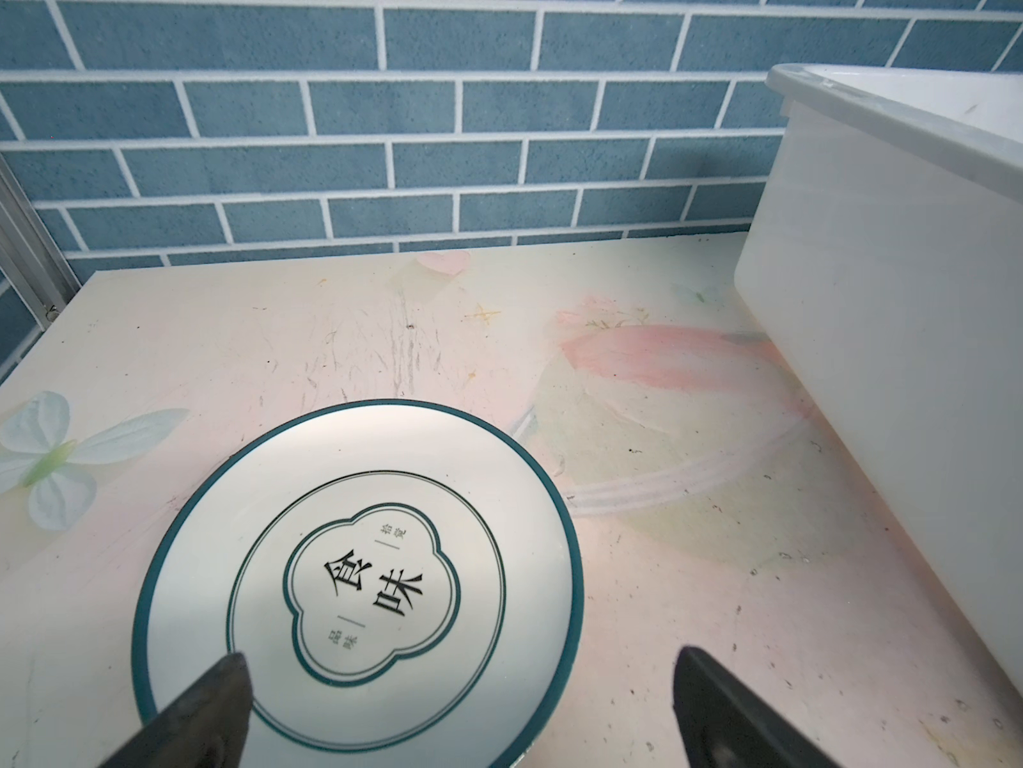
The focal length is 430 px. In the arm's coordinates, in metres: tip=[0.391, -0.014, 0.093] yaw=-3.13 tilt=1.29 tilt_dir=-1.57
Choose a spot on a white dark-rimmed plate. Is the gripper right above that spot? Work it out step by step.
White dark-rimmed plate: pixel (371, 553)
Going straight down, the gripper lands at: (447, 760)
Error right in the picture: about -0.036 m
Error up in the picture: about 0.074 m
Picture right, in the arm's axes = (cos(yaw), sin(yaw)) = (cos(-3.13), sin(-3.13)) = (-1.000, -0.012)
Picture up, in the arm's axes = (-sin(yaw), cos(yaw)) = (0.012, -1.000)
Move = error right * picture right + error up * picture up = -0.036 * (-1.000, -0.012) + 0.074 * (0.012, -1.000) = (0.037, -0.074) m
Goal = tip + move = (0.391, -0.014) + (0.037, -0.074) = (0.428, -0.088) m
Distance to move = sqrt(0.037^2 + (-0.074)^2) = 0.083 m
Lined up (within 0.02 m)? 0.083 >= 0.02, so no
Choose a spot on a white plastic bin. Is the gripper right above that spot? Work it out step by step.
White plastic bin: pixel (912, 273)
Going straight down, the gripper lands at: (447, 760)
Error right in the picture: about 0.208 m
Error up in the picture: about 0.149 m
Picture right, in the arm's axes = (cos(yaw), sin(yaw)) = (cos(-3.13), sin(-3.13)) = (-1.000, -0.012)
Picture up, in the arm's axes = (-sin(yaw), cos(yaw)) = (0.012, -1.000)
Move = error right * picture right + error up * picture up = 0.208 * (-1.000, -0.012) + 0.149 * (0.012, -1.000) = (-0.206, -0.151) m
Goal = tip + move = (0.391, -0.014) + (-0.206, -0.151) = (0.185, -0.165) m
Distance to move = sqrt((-0.206)^2 + (-0.151)^2) = 0.255 m
Lined up (within 0.02 m)? 0.255 >= 0.02, so no
